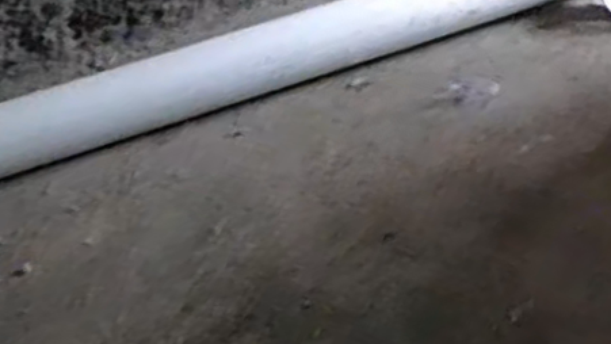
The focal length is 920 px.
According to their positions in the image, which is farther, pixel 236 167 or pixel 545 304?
pixel 236 167

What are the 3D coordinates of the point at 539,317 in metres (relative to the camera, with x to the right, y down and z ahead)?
(0.253, 0.157, 0.973)

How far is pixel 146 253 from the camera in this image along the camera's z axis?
1119mm

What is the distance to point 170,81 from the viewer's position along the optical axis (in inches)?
49.82

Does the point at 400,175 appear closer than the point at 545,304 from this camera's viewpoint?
No

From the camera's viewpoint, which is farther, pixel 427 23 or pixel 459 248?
pixel 427 23

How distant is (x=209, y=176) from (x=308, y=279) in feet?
0.760

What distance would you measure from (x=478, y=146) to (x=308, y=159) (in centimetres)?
22.4

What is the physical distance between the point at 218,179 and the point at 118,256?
6.60 inches

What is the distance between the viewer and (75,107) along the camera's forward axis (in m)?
1.238

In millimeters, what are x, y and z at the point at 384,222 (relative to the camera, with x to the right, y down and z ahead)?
(96, 62, 1110)

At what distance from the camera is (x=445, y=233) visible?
108.6 cm

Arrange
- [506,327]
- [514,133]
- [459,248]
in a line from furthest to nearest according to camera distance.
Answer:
[514,133] > [459,248] > [506,327]

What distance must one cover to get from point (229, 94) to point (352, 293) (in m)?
0.387

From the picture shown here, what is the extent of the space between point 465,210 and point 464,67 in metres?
0.268

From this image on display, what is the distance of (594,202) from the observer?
3.520 ft

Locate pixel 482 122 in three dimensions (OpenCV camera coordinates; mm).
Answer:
(234, -65, 1204)

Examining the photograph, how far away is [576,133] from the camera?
1.163 m

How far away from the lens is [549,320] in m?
0.970

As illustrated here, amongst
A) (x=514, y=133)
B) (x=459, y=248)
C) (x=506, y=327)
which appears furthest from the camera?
(x=514, y=133)

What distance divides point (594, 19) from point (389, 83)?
33.2 cm

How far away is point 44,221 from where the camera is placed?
116.8 centimetres

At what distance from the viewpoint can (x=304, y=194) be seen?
3.849 feet
